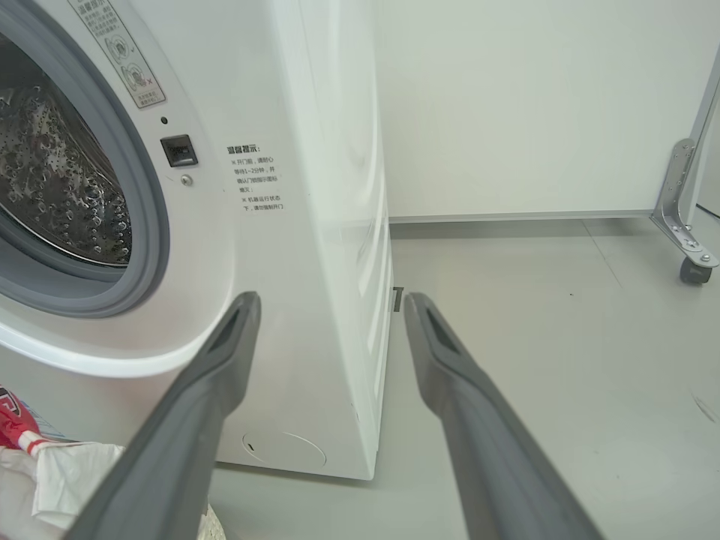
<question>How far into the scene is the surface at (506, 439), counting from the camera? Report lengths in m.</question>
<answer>Close to 0.067 m.</answer>
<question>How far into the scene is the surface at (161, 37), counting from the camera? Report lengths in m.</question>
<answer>Close to 0.205 m.</answer>
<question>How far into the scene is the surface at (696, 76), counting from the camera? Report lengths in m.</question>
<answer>Close to 0.755 m.</answer>
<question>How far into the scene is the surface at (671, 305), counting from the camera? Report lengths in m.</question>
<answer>Close to 0.756 m.</answer>
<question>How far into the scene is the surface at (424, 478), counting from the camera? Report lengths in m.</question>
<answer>Close to 0.517 m.</answer>
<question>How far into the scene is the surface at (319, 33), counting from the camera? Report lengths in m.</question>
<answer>Close to 0.264 m.</answer>
